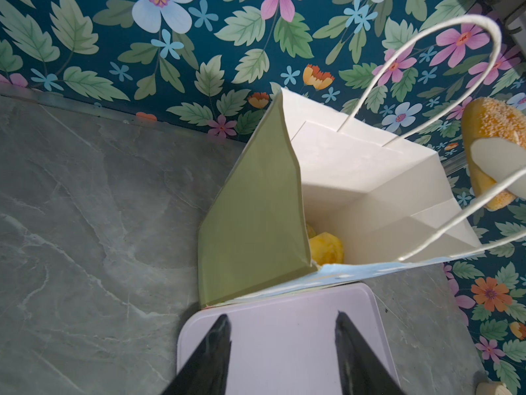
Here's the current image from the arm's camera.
<question>Shift the hand to face the bread at (491,118): how much over and up or down?</question>
<answer>0.207 m right, then 0.057 m up</answer>
<question>To grab the bag at (362,183), do I steer left or right?</question>
<answer>right</answer>
<question>I need to point straight at the lilac tray at (283,358). How much left/right, how much up/down?</question>
<answer>0.000 m right, then 0.263 m down</answer>
<question>How far is it, along the gripper's heading, from the fingertips to the bag at (362,183)?</question>
<answer>about 0.207 m</answer>
<question>Question for the scene: gripper goes 0.32 m ahead in its facing direction — is the bread at (491,118) still beyond it? Return a boolean.</question>
<answer>false</answer>
<question>How far ahead, along the approach direction, is the lilac tray at (283,358) from the gripper fingers?</question>
<answer>about 0.137 m</answer>
